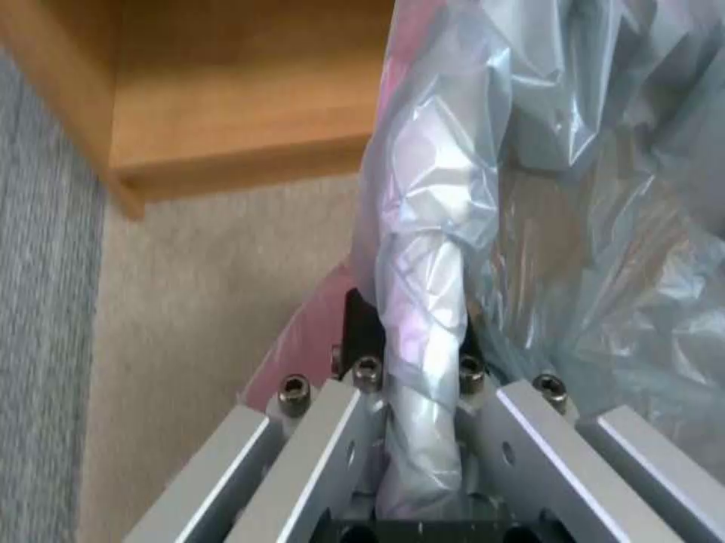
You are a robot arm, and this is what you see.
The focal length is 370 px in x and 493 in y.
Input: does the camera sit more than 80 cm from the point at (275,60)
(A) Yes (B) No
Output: B
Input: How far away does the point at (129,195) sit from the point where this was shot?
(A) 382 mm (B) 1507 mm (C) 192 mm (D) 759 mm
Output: A
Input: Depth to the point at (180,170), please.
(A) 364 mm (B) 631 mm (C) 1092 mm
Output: A
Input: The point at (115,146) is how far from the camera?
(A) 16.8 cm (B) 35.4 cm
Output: B
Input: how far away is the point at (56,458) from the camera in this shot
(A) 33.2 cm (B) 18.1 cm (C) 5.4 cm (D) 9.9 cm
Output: A
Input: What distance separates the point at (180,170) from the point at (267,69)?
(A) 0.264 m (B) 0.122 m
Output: B
